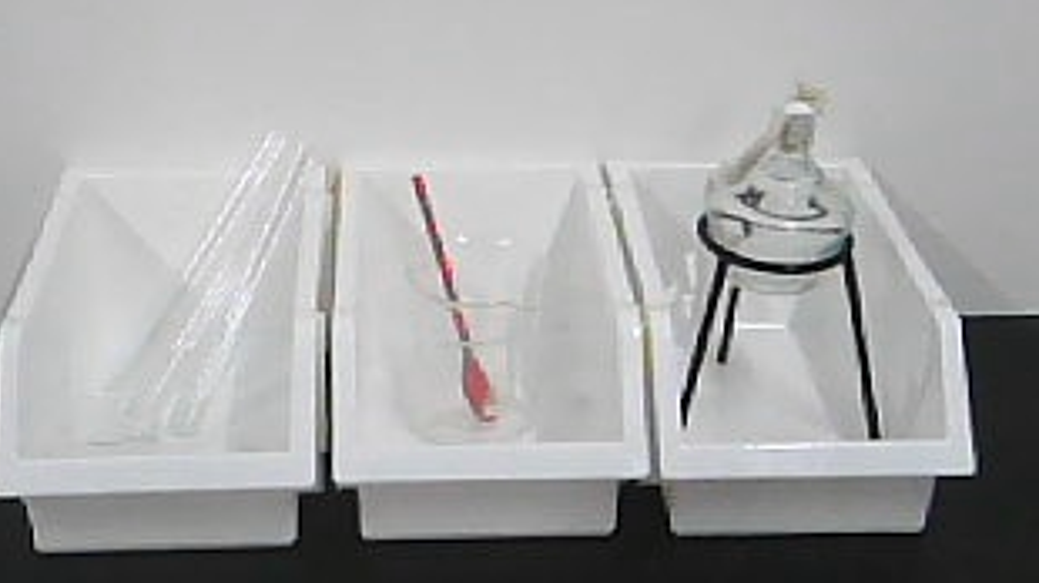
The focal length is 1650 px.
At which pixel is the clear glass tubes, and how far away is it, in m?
(219, 289), 0.972 m
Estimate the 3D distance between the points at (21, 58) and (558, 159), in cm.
31.6
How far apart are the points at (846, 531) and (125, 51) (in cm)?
47.4
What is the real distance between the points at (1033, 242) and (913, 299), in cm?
21.4
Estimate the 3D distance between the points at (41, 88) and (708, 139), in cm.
39.0
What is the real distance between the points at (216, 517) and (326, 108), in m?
0.261
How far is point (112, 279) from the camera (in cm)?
98.9
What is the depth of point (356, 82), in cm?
96.0
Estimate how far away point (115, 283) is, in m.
0.990
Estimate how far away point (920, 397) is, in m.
0.848
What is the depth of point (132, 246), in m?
0.979
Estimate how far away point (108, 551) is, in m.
0.820
